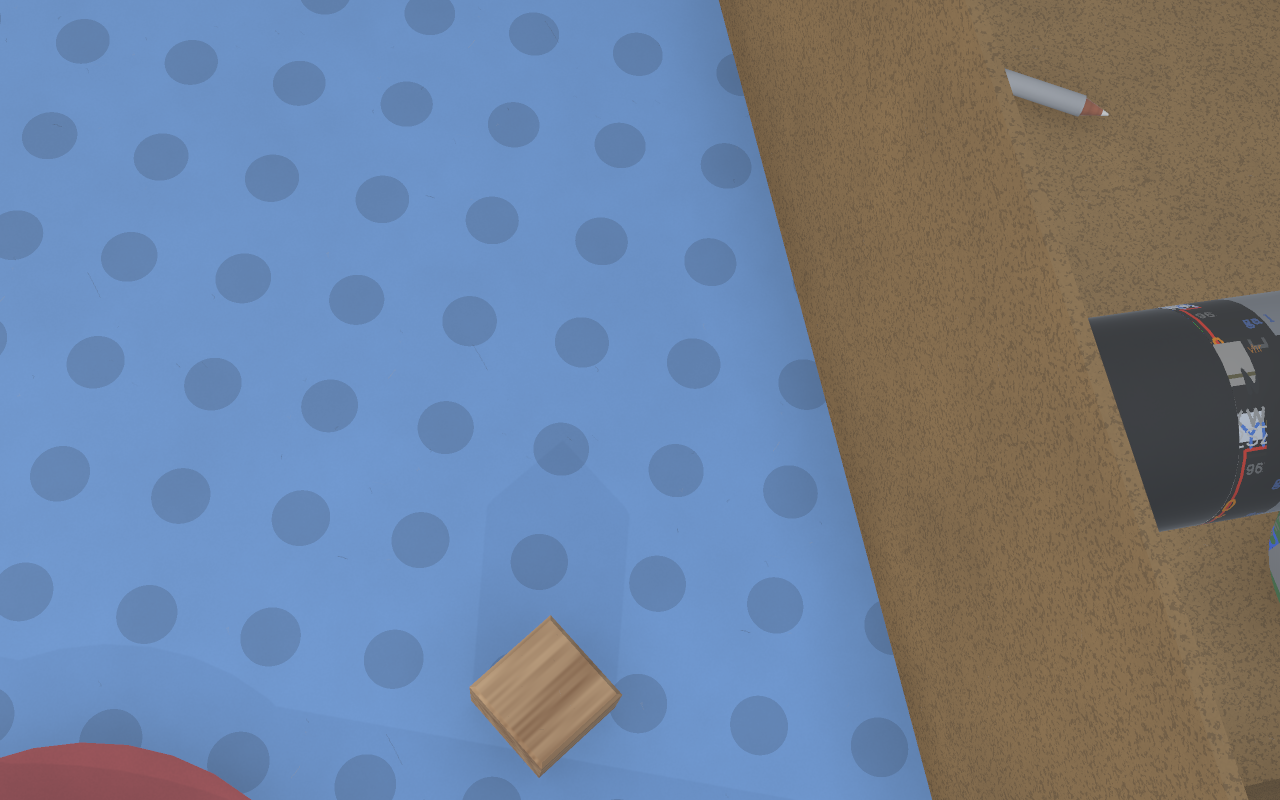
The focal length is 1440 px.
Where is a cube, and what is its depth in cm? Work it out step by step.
Location: (544, 696)
Edge pixels: (501, 734), (587, 657)
Apparent size = sqrt((587 - 501)^2 + (734 - 657)^2) = 115 px
Real size: about 3.9 cm
Distance from the camera = focal length * real size / apparent size = 1440 * 3.9 / 115 = 48.8 cm
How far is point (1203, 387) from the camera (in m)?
0.462
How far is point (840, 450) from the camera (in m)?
0.575
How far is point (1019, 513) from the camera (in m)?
0.411
